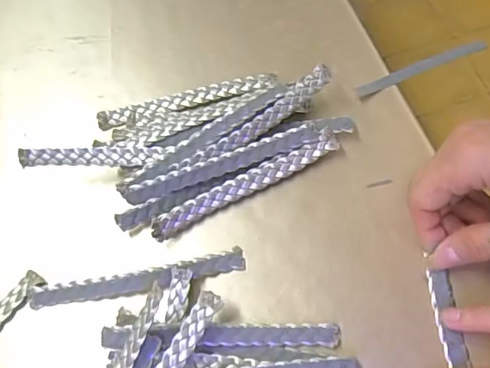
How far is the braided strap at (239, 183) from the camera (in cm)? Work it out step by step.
Edge pixels: (151, 234), (335, 137)
Physical span ≈ 13.9 cm
Span in the image = √((335 - 151)² + (234 - 137)²) = 208 px
Focal length ≈ 480 px
Distance = focal length · physical span / span in the image = 480 · 13.9 / 208 = 32.1 cm
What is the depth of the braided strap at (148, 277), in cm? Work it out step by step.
Edge pixels: (28, 303), (244, 258)
Physical span ≈ 13.7 cm
Span in the image = √((244 - 28)² + (303 - 258)²) = 221 px
Distance = focal length · physical span / span in the image = 480 · 13.7 / 221 = 29.8 cm
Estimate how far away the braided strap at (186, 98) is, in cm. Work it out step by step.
Edge pixels: (97, 123), (276, 79)
Physical span ≈ 13.7 cm
Span in the image = √((276 - 97)² + (123 - 79)²) = 184 px
Distance = focal length · physical span / span in the image = 480 · 13.7 / 184 = 35.7 cm
